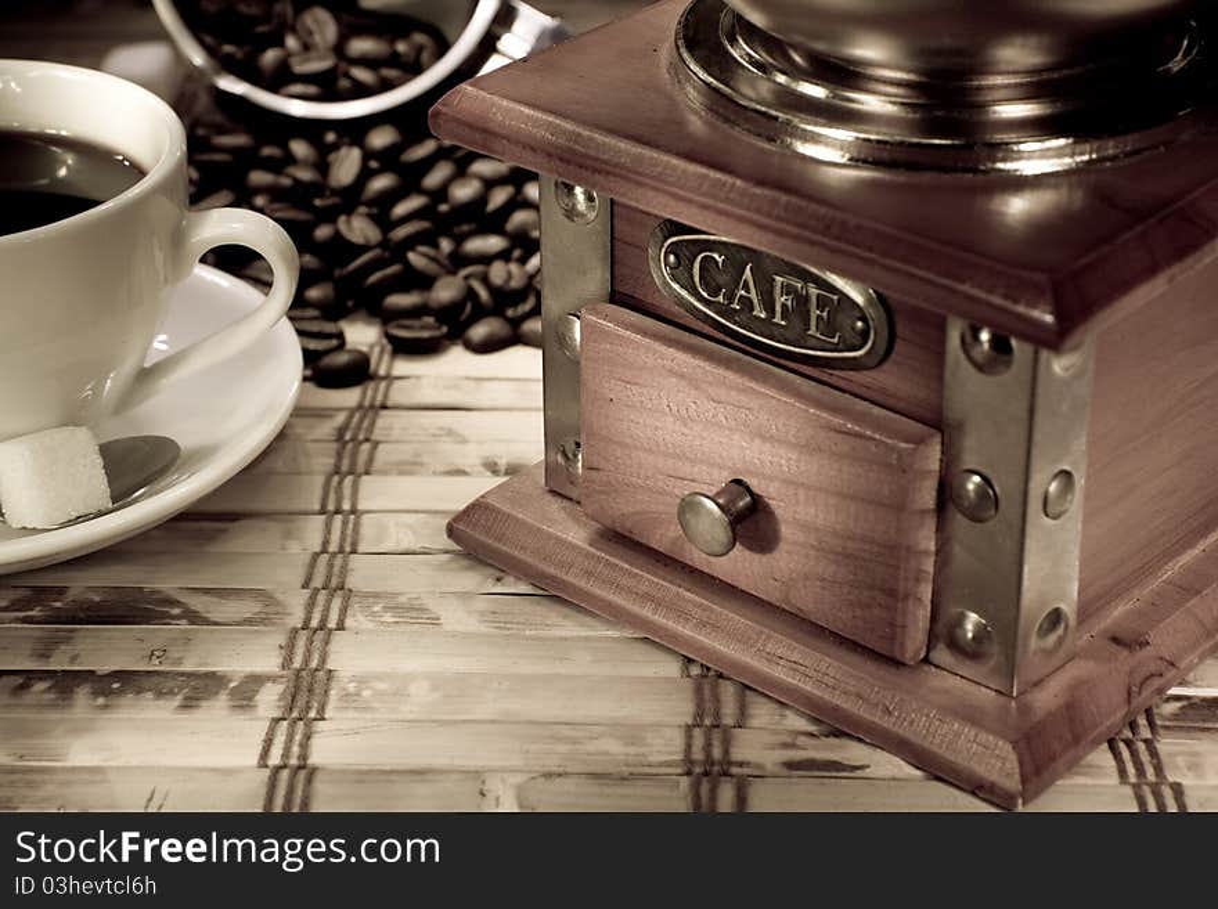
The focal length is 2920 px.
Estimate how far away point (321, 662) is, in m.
0.601
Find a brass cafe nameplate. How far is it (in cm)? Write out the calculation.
Pixel: (770, 299)
Edge pixels: (648, 249), (889, 349)
Apparent span = √((889 - 648)² + (349 - 249)²) = 261 px
Real span ≈ 5.0 cm
Distance = focal length × real span / apparent span = 2920 × 5.0 / 261 = 55.9 cm
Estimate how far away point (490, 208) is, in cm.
73.2
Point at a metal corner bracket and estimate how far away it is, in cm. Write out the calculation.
Pixel: (1009, 507)
Edge pixels: (1001, 689), (1017, 341)
Apparent span = √((1017 - 1001)² + (689 - 341)²) = 348 px
Real span ≈ 6.5 cm
Distance = focal length × real span / apparent span = 2920 × 6.5 / 348 = 54.5 cm
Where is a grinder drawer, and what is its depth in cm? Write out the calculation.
Pixel: (760, 479)
Edge pixels: (580, 365), (929, 584)
Apparent span = √((929 - 580)² + (584 - 365)²) = 412 px
Real span ≈ 8.1 cm
Distance = focal length × real span / apparent span = 2920 × 8.1 / 412 = 57.4 cm
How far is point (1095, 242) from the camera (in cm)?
51.8
